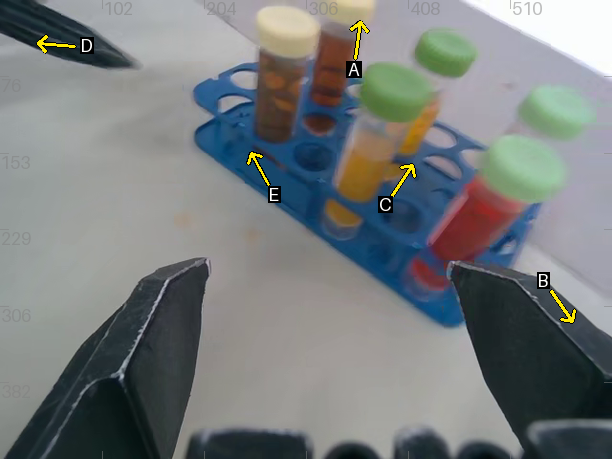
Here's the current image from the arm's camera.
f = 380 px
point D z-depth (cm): 23.7
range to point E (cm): 27.7
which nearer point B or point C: point B
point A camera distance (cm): 23.5
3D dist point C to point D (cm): 25.9
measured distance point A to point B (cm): 22.5
